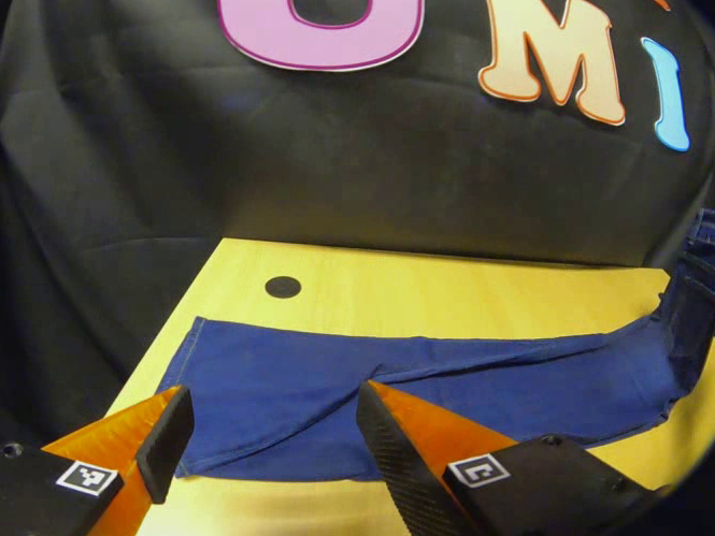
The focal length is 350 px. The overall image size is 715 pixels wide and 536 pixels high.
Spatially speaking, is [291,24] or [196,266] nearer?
[291,24]

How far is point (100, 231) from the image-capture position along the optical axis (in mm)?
511

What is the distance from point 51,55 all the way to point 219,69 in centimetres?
31.9

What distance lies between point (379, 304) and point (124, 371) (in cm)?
69.4

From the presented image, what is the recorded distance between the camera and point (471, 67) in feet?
1.258

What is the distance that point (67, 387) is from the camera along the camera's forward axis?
537mm

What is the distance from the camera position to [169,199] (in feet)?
1.670

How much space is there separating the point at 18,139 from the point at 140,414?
25.03 inches

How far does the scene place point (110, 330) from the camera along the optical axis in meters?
0.635

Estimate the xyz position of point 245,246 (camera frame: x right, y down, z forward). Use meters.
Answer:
(-0.200, -0.044, 0.593)

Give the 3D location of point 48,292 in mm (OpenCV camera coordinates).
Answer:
(-609, 70, 485)

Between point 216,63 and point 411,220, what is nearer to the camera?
point 216,63

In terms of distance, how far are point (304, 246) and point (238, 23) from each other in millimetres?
433

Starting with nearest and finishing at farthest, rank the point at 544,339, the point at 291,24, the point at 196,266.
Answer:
the point at 291,24 → the point at 544,339 → the point at 196,266

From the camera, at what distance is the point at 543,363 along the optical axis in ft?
1.299

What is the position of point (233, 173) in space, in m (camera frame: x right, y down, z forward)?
(-0.188, -0.168, 0.490)

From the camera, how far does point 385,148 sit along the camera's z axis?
0.471m

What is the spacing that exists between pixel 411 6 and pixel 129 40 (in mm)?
403

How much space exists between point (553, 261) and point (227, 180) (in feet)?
2.102

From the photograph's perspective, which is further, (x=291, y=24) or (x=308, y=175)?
(x=308, y=175)

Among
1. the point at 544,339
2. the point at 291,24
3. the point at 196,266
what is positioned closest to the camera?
the point at 291,24

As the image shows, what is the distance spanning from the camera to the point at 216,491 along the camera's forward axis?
0.217 m

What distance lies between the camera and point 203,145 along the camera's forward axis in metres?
0.450
